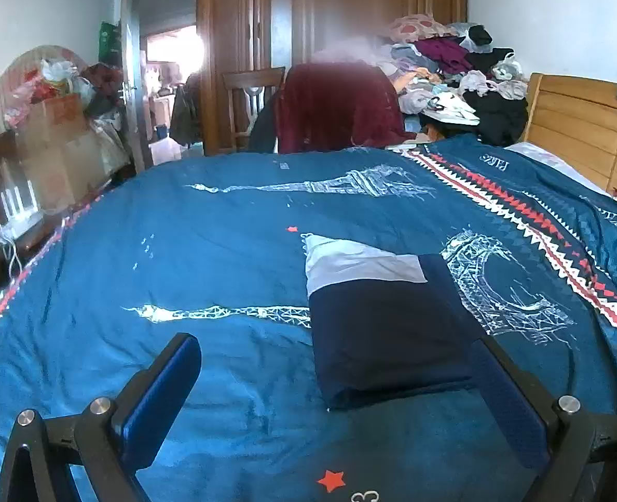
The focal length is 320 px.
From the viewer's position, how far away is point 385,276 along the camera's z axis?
537 mm

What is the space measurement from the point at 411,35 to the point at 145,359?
1.989 m

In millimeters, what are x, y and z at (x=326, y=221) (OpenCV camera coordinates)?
(43, -73, 785)

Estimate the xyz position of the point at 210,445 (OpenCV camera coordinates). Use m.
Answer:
(-0.117, 0.221, 0.307)

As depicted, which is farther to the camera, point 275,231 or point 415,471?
point 275,231

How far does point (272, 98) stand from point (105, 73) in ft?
4.714

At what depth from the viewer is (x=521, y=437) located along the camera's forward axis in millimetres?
60

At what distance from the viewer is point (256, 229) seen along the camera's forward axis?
762 millimetres

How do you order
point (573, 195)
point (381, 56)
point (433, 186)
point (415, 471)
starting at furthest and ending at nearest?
1. point (381, 56)
2. point (433, 186)
3. point (573, 195)
4. point (415, 471)

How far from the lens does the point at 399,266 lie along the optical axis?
58.0 cm

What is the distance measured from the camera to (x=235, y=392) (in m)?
0.374

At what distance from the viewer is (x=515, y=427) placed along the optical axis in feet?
0.211

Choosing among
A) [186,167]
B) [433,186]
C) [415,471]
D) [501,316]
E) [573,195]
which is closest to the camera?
[415,471]

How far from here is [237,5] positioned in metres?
1.661

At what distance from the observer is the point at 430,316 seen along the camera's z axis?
1.492 ft

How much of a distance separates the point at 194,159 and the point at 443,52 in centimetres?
148.3

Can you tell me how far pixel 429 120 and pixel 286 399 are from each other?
165.8cm

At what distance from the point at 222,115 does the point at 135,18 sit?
1.413 m

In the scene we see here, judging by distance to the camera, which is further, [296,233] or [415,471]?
[296,233]

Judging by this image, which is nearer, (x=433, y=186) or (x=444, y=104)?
(x=433, y=186)

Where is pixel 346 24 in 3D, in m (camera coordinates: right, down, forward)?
(0.226, -1.537, 1.768)

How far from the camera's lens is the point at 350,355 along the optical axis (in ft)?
1.294

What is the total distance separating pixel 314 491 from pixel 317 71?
1691 mm
